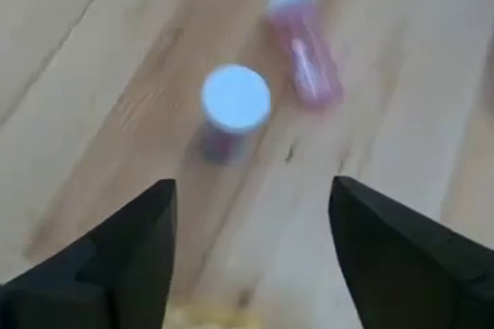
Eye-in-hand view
Input: how far r the fingers from the pink bottle at (306,60)
Answer in cm. Leave out the unit.
Output: 14
Input: Could you estimate how far the upright white-capped bottle at (234,101) is from the fingertips of the gripper, in cm? Leave out the unit.
Output: 6
